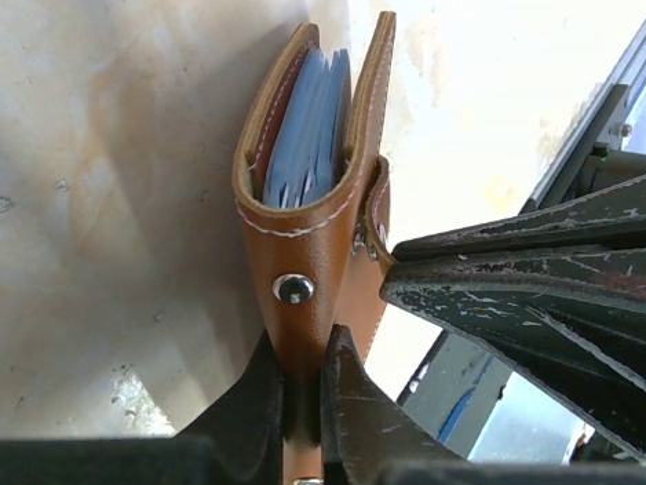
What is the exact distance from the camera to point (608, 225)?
12.1 centimetres

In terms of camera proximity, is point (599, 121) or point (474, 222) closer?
point (474, 222)

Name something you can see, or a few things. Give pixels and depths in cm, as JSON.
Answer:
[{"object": "card holder", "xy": [306, 243], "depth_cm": 9.4}, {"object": "bluish-grey credit cards", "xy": [309, 126], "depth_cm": 11.5}]

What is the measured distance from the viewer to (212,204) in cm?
13.8

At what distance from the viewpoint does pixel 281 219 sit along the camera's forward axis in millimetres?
90

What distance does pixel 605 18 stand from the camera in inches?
15.52

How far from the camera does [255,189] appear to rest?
101 millimetres

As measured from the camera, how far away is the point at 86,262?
0.371 feet

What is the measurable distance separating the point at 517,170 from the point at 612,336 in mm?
205

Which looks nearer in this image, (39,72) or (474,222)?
(39,72)

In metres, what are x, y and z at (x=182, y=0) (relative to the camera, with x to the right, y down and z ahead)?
(-0.028, -0.047, 0.117)

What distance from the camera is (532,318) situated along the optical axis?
138 millimetres

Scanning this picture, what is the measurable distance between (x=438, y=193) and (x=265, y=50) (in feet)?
0.404

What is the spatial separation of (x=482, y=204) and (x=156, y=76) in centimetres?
20.6

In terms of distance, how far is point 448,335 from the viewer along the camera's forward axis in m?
0.295

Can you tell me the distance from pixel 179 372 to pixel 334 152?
67 millimetres

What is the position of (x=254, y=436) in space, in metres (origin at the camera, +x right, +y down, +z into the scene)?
(-0.010, 0.027, 0.081)

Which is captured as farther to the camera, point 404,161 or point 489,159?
point 489,159
